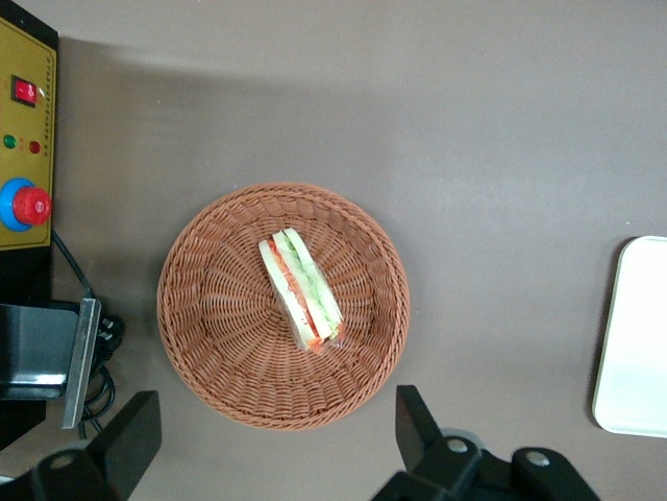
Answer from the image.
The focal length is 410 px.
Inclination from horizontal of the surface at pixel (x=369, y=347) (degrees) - 57 deg
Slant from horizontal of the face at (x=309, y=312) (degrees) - 40 deg
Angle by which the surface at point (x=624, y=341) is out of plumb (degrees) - 88 deg
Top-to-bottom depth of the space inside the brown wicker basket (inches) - 2 inches
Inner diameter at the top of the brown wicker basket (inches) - 11 inches
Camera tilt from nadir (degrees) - 4 deg
